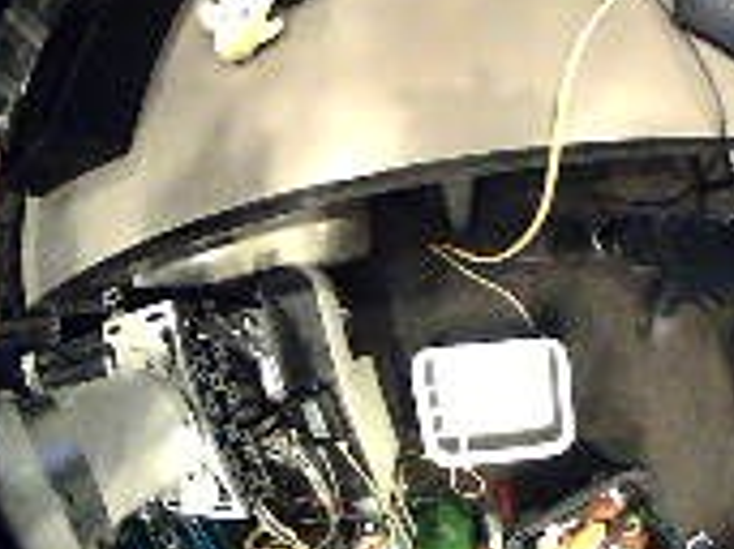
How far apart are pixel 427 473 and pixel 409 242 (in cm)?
73.0

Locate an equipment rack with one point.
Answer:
(229, 396)

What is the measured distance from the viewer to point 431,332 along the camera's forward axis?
0.952 meters

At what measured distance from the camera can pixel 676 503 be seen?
2.192 feet

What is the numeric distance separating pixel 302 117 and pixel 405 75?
10.6 cm

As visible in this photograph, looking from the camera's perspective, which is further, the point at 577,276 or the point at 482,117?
the point at 577,276

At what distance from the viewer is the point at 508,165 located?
29.3 cm

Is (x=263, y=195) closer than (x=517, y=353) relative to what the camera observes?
Yes

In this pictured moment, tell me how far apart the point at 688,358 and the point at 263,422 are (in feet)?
4.061

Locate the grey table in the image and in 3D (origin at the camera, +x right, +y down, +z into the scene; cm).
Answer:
[448,53], at (5.9, -21.7, 27.7)

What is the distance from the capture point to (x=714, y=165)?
0.666 m

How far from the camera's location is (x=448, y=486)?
92.6 centimetres

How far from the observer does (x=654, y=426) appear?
2.346 feet

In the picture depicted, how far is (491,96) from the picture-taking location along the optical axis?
264 mm

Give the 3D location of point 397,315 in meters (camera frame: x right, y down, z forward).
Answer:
(0.085, 0.120, 0.983)

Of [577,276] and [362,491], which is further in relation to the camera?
[577,276]

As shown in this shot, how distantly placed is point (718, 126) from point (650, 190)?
0.768 meters

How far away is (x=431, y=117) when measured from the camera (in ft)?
0.915

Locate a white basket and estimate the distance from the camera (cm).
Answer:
(495,401), 80.2 cm

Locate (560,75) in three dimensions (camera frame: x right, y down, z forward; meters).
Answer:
(0.168, -0.204, 0.246)
